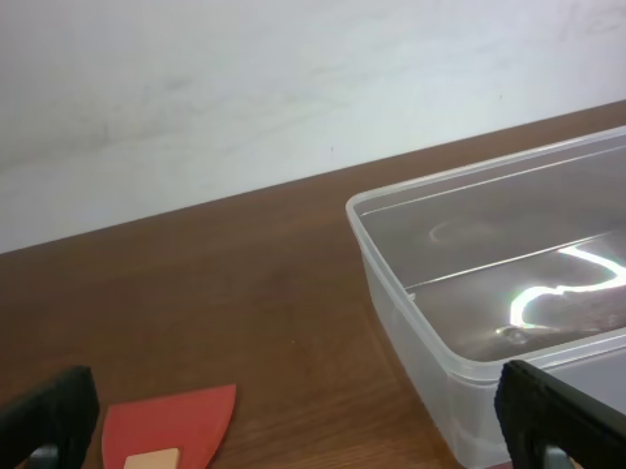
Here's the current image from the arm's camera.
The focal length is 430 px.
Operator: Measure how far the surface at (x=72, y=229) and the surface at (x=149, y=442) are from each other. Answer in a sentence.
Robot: The surface at (x=72, y=229) and the surface at (x=149, y=442) sit about 42.2 cm from each other.
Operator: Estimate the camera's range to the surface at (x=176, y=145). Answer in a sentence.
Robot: The surface at (x=176, y=145) appears at a camera distance of 57.3 cm.
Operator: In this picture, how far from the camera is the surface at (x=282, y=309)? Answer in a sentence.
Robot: The surface at (x=282, y=309) has a depth from the camera of 38.4 cm.
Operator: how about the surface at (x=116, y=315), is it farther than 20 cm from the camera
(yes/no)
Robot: Yes.
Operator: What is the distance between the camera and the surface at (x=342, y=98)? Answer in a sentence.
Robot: In camera coordinates, the surface at (x=342, y=98) has a depth of 59.2 cm.
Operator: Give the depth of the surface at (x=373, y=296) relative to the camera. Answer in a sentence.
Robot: The surface at (x=373, y=296) has a depth from the camera of 33.5 cm.
